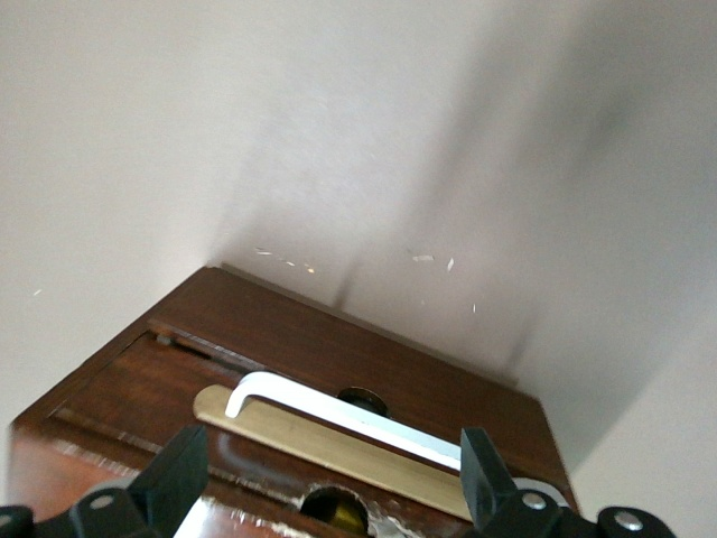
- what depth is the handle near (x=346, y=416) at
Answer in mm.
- roughly 247 mm
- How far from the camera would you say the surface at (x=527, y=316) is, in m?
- roughly 0.383 m
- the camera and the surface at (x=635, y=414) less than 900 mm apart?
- yep
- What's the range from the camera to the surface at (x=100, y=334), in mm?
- roughly 450 mm
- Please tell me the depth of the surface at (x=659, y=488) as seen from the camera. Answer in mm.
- roughly 437 mm
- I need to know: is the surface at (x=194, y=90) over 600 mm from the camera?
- nope
